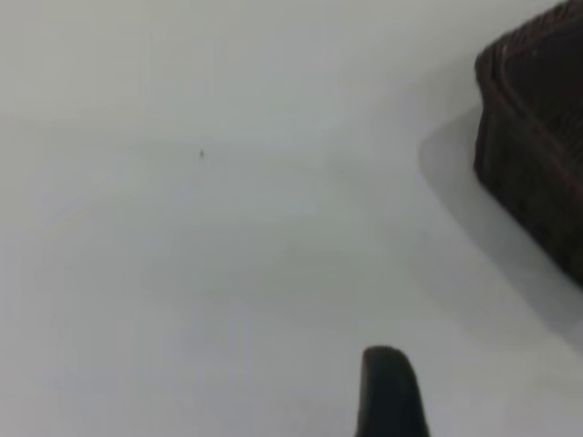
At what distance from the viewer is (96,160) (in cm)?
49.0

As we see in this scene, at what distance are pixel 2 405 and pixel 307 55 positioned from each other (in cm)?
32.8

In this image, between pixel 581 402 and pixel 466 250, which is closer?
pixel 581 402

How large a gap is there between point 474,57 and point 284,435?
32.9 cm

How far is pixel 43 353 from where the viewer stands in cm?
42.0

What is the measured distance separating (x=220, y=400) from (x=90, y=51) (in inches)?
11.12

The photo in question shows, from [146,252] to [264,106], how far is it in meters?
0.145

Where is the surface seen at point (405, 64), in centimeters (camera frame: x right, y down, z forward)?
(8.8, -11.9, 55.7)

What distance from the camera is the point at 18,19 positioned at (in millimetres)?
544

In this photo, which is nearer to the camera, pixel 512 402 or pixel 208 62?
pixel 512 402

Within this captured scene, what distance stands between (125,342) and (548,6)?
1.416 feet

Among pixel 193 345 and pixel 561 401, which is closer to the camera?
pixel 561 401

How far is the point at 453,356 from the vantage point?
446 millimetres

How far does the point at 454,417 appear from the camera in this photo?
427 millimetres

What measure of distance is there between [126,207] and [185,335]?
10.0 centimetres

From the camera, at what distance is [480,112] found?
543mm

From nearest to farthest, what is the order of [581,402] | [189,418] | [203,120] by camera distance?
[581,402] → [189,418] → [203,120]

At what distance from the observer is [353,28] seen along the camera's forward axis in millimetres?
569

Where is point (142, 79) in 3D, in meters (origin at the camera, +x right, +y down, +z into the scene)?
(-0.110, -0.103, 0.527)

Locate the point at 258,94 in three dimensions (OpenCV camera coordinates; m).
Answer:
(-0.024, -0.092, 0.531)

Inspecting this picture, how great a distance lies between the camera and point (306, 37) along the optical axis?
561 mm

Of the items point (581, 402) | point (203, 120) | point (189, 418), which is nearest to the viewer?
point (581, 402)

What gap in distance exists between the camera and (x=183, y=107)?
51.9 centimetres
